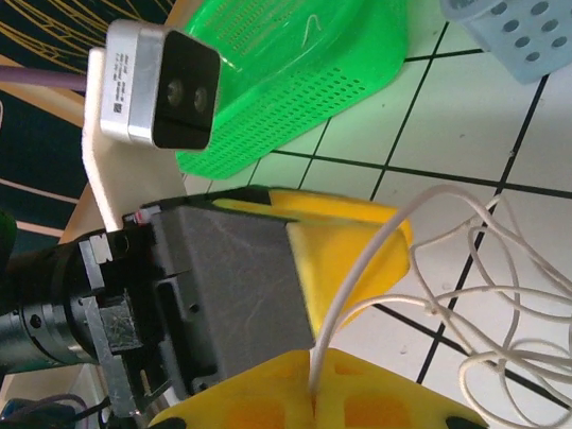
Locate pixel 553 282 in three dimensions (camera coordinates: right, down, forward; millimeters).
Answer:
(134, 34, 202)

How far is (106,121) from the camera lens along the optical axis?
0.503 ft

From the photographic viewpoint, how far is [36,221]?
0.642 m

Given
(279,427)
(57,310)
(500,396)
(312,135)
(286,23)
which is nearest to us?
(279,427)

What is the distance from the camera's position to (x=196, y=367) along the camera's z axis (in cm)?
14.0

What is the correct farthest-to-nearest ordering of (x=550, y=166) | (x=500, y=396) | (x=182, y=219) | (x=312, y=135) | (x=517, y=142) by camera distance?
(x=312, y=135) → (x=517, y=142) → (x=550, y=166) → (x=500, y=396) → (x=182, y=219)

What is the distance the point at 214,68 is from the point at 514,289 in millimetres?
187

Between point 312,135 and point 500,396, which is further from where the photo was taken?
point 312,135

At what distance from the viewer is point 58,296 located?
0.541ft

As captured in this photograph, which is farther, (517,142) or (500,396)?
(517,142)

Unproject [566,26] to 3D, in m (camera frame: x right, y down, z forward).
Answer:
(0.151, -0.102, 0.219)

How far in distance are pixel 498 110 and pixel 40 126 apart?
611 millimetres

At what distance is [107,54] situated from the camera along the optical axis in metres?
0.150

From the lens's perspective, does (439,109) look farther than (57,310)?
Yes

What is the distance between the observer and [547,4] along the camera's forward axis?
0.679 ft

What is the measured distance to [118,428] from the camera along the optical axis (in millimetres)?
488

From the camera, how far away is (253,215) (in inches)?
4.69

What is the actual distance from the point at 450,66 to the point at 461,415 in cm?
31.1

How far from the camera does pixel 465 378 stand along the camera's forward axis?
0.224 m

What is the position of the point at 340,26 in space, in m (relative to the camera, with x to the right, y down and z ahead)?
(0.037, -0.127, 0.282)

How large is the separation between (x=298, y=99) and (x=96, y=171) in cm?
24.4

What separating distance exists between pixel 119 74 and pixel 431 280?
0.690 ft

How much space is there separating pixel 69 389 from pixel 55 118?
444 mm
